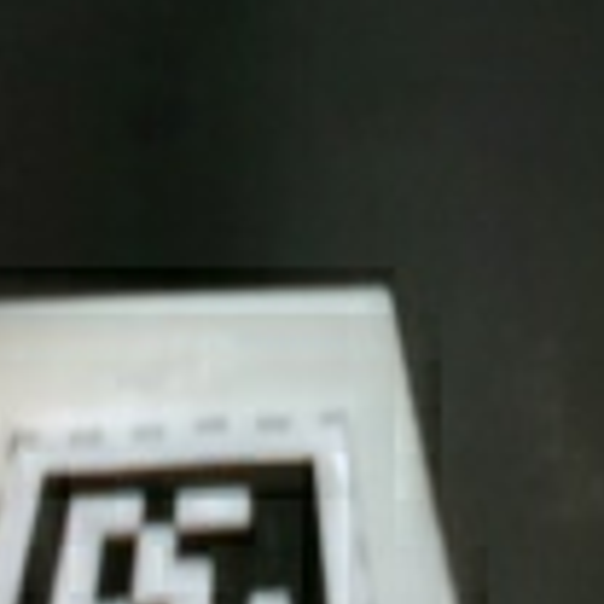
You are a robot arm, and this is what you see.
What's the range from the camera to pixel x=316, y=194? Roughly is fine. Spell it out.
five inches
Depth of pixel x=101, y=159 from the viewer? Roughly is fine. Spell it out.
five inches
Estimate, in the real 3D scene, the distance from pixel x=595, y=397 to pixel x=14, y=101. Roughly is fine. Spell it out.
three inches
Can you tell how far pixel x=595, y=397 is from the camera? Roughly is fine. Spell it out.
five inches
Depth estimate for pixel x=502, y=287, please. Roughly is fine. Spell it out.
five inches
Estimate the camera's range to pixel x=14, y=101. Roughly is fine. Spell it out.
five inches
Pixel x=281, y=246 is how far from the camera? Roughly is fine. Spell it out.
five inches
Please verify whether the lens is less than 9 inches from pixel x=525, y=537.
yes
